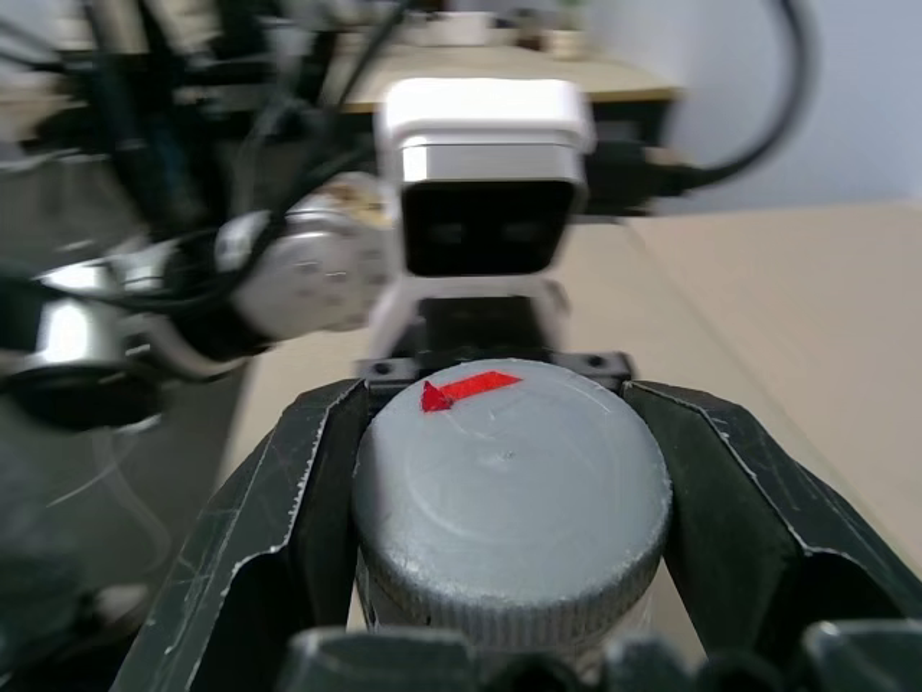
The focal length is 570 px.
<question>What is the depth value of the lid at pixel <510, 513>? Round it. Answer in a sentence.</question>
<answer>The depth is 0.08 metres.</answer>
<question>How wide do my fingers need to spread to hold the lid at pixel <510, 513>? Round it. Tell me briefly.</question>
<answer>The lid at pixel <510, 513>: about 0.04 metres.</answer>
